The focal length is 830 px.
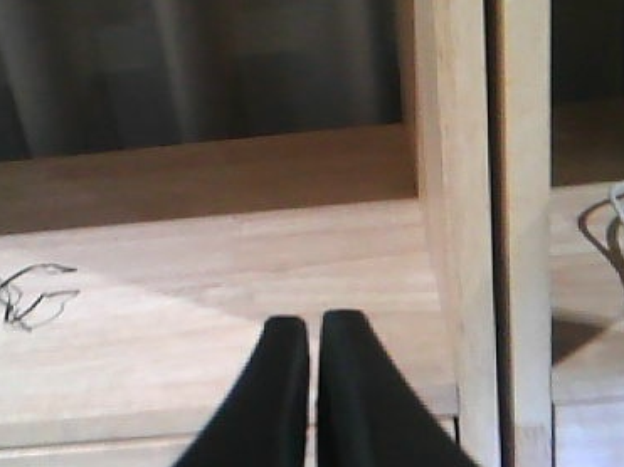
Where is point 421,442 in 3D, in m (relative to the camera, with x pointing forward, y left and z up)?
(0.084, -0.011, -0.020)

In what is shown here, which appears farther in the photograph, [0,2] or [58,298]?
[0,2]

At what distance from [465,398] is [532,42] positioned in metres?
0.16

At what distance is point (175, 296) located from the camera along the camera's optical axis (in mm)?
456

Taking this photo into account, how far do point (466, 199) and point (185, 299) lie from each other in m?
0.19

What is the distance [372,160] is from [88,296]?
22.1cm

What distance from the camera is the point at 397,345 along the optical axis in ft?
1.30

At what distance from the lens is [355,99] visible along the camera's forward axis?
707 mm

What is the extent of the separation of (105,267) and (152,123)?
0.26 meters

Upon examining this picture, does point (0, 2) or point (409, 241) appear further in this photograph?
point (0, 2)

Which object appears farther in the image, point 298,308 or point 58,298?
point 58,298

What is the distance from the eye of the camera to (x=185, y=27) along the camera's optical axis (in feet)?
2.23

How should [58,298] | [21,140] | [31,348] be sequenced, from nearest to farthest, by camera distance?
[31,348] < [58,298] < [21,140]

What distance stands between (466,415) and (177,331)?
0.15 m

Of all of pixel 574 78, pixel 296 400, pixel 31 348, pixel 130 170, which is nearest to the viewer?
pixel 296 400

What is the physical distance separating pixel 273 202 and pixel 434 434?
461 millimetres

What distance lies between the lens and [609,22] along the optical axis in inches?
25.53

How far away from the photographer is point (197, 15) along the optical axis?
2.217 feet

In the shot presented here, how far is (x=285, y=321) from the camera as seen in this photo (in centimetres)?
11.3

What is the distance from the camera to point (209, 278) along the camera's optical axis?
47.0 cm

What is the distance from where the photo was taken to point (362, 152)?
603 millimetres

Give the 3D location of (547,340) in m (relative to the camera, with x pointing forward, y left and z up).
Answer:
(0.362, -0.101, -0.045)

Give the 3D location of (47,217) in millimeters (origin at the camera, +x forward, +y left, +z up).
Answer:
(562, 177, 11)
